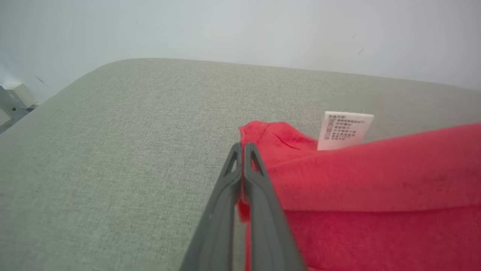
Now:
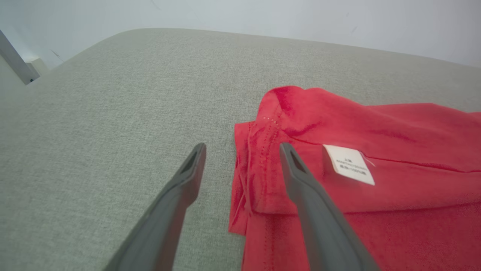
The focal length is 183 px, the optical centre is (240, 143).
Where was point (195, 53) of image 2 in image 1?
[186, 104]
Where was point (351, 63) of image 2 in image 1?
[372, 113]
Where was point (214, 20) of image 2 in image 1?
[209, 44]
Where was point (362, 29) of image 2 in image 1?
[369, 53]
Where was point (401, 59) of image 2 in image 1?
[425, 101]
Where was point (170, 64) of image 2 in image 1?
[154, 124]
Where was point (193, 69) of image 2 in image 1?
[183, 133]
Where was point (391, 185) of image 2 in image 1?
out of view
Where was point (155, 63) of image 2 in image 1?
[136, 122]
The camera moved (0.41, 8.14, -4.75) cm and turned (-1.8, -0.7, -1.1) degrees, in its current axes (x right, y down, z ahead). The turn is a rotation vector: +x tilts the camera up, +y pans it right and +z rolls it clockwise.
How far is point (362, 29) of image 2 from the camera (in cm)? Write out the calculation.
In image 1: (369, 53)
Lens distortion: too large to triangulate
Estimated depth ≈ 51.3 cm
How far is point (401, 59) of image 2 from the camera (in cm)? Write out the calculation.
In image 1: (425, 101)
Lens distortion: too large to triangulate
Estimated depth ≈ 31.0 cm
